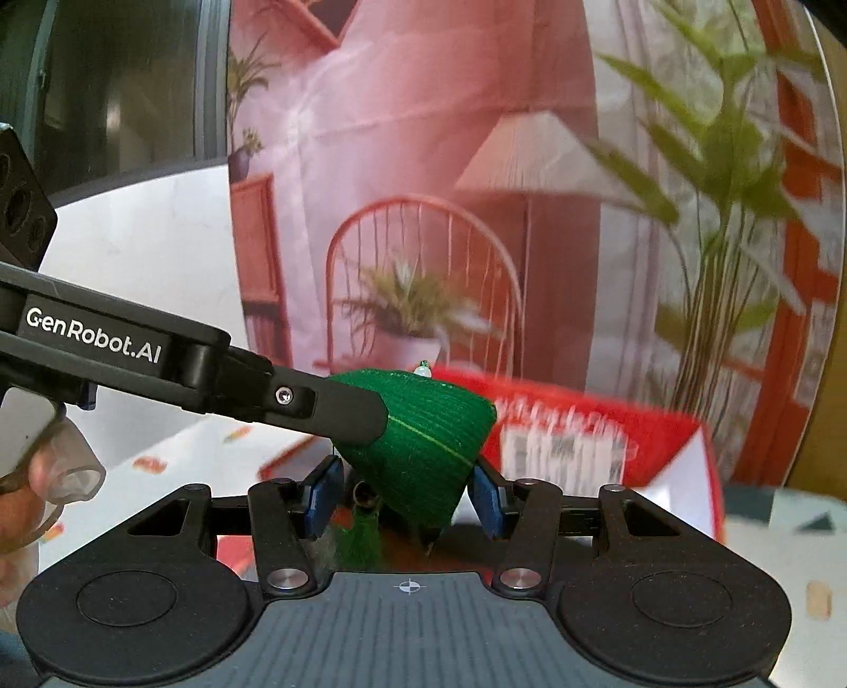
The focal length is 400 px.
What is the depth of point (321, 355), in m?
0.878
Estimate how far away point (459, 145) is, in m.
0.539
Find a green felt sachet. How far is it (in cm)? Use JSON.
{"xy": [419, 467], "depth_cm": 12.9}
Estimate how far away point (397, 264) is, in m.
0.683
